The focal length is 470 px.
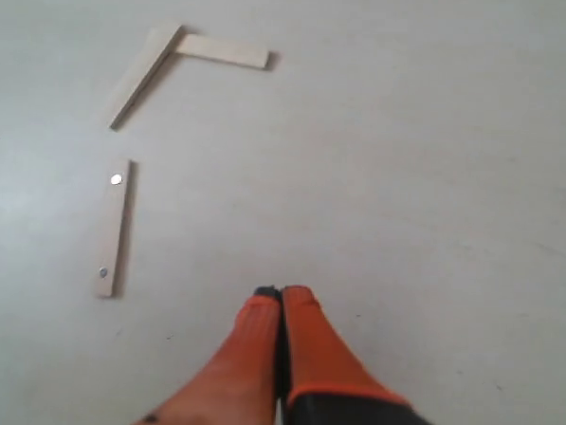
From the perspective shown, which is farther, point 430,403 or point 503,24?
point 503,24

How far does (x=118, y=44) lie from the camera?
0.41m

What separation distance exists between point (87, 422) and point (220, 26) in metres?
0.33

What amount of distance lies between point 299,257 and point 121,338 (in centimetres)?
14.5

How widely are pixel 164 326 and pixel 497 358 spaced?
22.8 centimetres

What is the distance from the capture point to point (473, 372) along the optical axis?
0.30 m

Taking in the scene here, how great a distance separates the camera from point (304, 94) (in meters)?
0.37

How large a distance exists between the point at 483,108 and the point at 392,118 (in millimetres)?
63

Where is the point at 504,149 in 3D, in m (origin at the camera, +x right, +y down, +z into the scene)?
(0.154, -0.044, 0.325)

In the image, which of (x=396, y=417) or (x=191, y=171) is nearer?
(x=396, y=417)

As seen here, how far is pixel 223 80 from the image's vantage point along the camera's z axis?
38.4cm

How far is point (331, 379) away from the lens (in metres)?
0.08

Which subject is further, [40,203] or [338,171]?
[40,203]

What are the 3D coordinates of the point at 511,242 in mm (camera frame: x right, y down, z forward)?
(151, 20, 312)

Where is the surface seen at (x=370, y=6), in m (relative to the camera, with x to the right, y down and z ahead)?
(0.070, -0.166, 0.372)

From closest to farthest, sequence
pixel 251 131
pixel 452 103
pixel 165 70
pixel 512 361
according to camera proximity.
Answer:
pixel 512 361, pixel 452 103, pixel 251 131, pixel 165 70

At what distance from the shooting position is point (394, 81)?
0.35 m

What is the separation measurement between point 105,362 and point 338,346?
312mm

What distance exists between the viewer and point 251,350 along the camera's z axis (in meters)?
0.09

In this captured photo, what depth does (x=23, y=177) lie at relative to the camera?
0.40m

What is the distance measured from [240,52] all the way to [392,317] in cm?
23.7

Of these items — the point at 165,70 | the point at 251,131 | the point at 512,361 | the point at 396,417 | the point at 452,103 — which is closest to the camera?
the point at 396,417

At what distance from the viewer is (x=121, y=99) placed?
1.284 feet
